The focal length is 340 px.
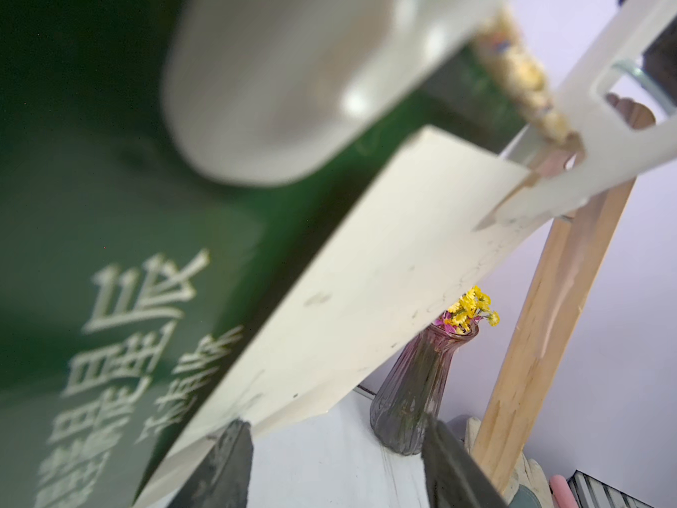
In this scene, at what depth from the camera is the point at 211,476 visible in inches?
2.82

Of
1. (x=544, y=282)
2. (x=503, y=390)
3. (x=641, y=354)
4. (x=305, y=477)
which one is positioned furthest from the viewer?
(x=641, y=354)

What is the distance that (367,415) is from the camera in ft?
1.882

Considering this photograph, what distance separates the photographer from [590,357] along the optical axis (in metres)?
0.531

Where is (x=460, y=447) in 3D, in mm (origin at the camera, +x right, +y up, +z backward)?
(29, -44, -81)

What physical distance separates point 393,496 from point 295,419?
0.388 m

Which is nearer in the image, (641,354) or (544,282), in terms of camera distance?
(544,282)

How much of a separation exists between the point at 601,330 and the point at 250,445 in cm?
61.1

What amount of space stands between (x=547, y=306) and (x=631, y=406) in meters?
0.515

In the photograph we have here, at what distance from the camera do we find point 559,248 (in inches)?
7.40

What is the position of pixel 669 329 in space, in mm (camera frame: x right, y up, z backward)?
(481, -103, -484)

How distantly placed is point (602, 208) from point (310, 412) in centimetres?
18.2

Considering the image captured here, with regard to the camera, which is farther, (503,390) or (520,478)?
(520,478)

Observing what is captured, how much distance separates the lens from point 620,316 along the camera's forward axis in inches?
19.71

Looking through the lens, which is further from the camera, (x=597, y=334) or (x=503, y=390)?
(x=597, y=334)

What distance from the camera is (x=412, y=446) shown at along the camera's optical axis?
1.707 ft

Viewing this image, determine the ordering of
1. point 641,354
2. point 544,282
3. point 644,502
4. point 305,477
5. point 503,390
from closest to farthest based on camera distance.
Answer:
point 544,282
point 503,390
point 305,477
point 641,354
point 644,502

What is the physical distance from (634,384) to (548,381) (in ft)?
1.536

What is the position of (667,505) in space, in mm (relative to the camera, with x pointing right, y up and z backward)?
(543, -388, -554)

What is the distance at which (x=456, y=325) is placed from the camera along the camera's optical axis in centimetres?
45.7

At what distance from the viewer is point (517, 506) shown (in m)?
0.485

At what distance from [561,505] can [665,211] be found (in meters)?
0.424

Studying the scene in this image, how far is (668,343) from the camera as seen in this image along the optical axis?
1.605ft
